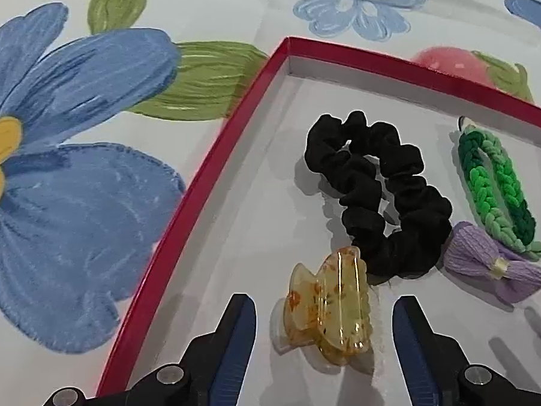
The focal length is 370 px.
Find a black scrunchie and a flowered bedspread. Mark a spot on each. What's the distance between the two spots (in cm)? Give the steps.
Black scrunchie: at (412, 250), depth: about 16.1 cm
Flowered bedspread: at (39, 126), depth: about 16.0 cm
Gap in the image plane: about 21.1 cm
Depth gap = 16.1 - 16.0 = 0.1 cm
Total distance = sqrt(gap in the image plane^2 + depth gap^2) = sqrt(21.1^2 + 0.1^2) = 21.1 cm
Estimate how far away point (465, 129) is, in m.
0.208
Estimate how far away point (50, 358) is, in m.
0.109
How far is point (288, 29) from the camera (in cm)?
24.4
